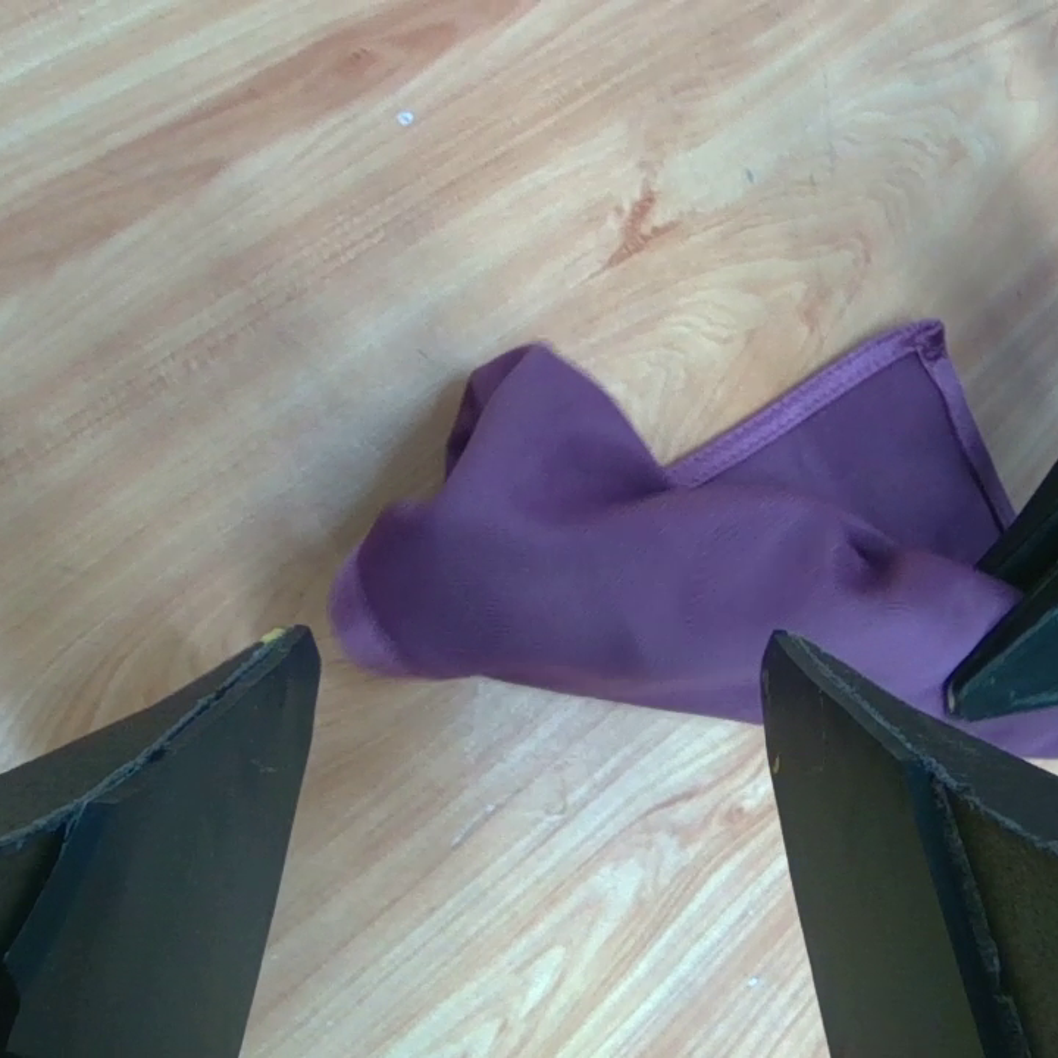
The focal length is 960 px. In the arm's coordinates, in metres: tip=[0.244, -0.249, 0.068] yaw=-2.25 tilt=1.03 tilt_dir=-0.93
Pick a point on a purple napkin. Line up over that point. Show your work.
Purple napkin: at (597, 575)
Going straight down, the gripper lands at: (468, 656)
Offset right in the image ≈ 0.024 m
Offset up in the image ≈ 0.016 m
Image right, in the arm's axes = (cos(yaw), sin(yaw)) = (cos(-2.25), sin(-2.25)) = (-0.628, -0.778)
Image up, in the arm's axes = (-sin(yaw), cos(yaw)) = (0.778, -0.628)
Move = offset right × image right + offset up × image up = 0.024 × (-0.628, -0.778) + 0.016 × (0.778, -0.628) = (-0.003, -0.029) m
Goal = tip + move = (0.244, -0.249) + (-0.003, -0.029) = (0.241, -0.278) m
Length of the move = √((-0.003)² + (-0.029)²) = 0.029 m
Lined up already (within 0.02 m)? 0.029 ≥ 0.02, so no
